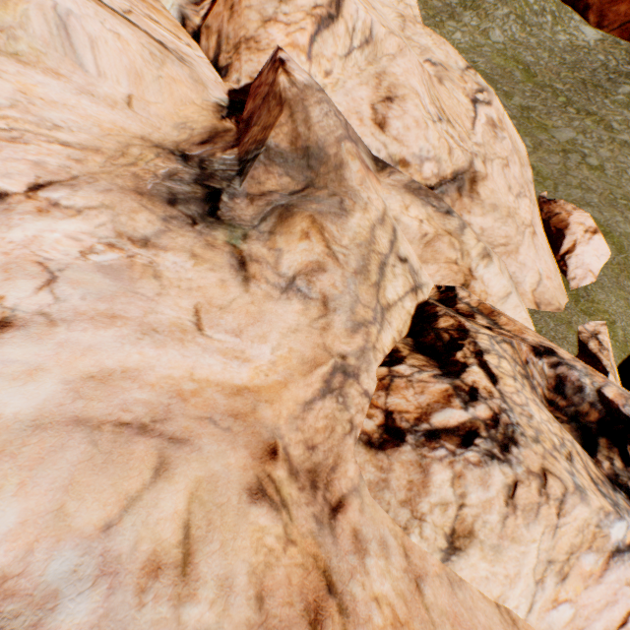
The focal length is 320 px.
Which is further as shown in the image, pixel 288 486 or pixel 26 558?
pixel 288 486

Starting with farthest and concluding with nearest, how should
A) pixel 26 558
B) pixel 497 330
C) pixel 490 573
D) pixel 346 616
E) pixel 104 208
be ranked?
pixel 497 330
pixel 104 208
pixel 490 573
pixel 346 616
pixel 26 558

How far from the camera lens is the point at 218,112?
7.64 meters

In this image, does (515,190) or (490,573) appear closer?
(490,573)

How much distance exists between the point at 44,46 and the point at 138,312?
5.84m

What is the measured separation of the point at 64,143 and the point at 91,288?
3.42 m

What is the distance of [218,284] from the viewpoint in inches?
186

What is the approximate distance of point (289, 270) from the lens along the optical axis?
5.17 meters

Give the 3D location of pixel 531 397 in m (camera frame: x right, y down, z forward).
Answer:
(3.24, 1.23, 4.72)

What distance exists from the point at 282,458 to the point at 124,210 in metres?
4.28

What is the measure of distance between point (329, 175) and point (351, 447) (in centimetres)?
525

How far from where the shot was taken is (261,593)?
2414 mm

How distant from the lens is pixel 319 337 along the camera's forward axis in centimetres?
475

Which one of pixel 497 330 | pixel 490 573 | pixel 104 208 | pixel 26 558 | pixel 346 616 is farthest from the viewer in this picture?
pixel 497 330

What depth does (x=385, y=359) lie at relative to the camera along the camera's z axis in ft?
16.5

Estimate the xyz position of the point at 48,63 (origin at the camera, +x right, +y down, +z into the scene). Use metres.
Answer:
(-4.90, -4.63, 5.80)

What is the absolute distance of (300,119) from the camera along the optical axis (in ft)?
20.9

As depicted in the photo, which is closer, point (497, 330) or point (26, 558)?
point (26, 558)

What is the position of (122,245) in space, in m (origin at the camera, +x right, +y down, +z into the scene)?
(-2.74, -0.99, 4.49)

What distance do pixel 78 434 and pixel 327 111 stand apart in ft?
23.3

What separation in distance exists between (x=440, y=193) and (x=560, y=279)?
5.28 m

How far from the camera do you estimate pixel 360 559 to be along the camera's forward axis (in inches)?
117

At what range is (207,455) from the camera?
3.05m
